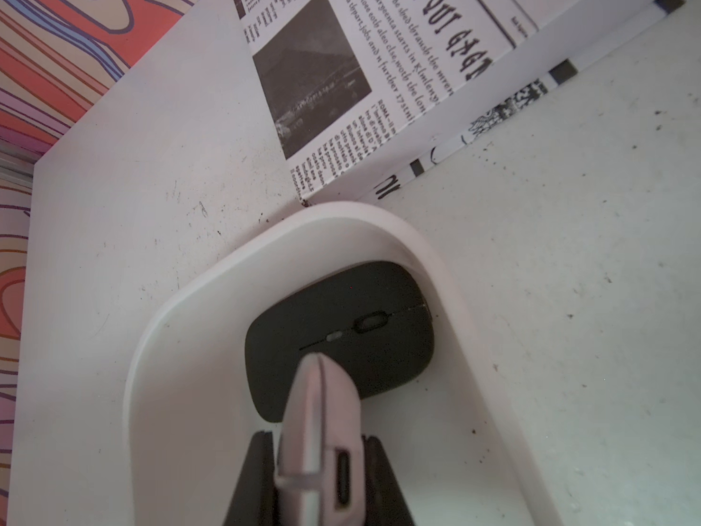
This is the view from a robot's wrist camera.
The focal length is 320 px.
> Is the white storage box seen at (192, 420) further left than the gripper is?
yes
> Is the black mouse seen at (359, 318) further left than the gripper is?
no
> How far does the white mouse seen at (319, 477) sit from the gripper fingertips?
I estimate 3.3 cm.
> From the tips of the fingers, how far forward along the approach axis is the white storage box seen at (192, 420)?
Approx. 5.8 cm.
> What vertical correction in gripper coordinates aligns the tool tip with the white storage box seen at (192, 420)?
Go 5.5 cm down.
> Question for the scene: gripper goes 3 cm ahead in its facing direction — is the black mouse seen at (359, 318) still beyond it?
yes
